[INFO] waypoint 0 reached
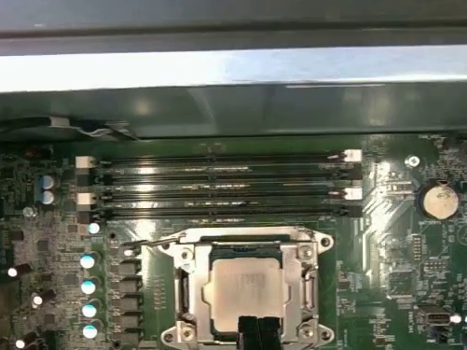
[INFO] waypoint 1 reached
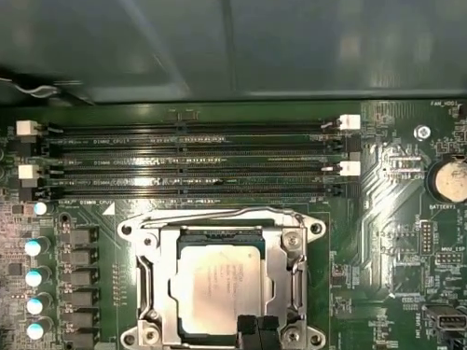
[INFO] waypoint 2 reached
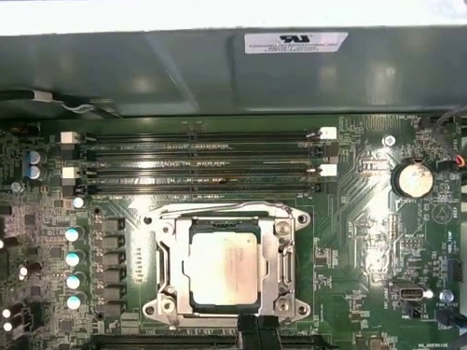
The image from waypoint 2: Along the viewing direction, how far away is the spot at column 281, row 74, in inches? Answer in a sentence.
Along the camera's viewing axis, the spot at column 281, row 74 is 6 inches out.
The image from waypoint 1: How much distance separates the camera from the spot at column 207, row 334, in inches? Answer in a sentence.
The spot at column 207, row 334 is at a depth of 7 inches.
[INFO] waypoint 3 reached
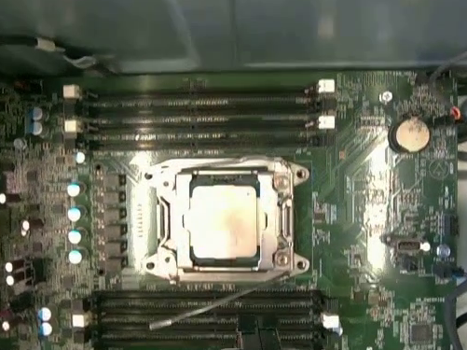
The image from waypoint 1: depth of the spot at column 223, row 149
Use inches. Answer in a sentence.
From where the picture was taken, the spot at column 223, row 149 is about 7 inches away.
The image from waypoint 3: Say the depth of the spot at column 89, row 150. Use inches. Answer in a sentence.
The spot at column 89, row 150 has a depth from the camera of 9 inches.
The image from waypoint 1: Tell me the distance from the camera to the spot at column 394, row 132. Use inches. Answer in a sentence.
The spot at column 394, row 132 is at a depth of 7 inches.
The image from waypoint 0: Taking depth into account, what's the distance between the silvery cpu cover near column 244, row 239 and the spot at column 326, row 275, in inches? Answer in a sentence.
The direct distance between the silvery cpu cover near column 244, row 239 and the spot at column 326, row 275 works out to 2 inches.
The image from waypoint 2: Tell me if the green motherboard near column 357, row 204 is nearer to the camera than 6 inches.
No.
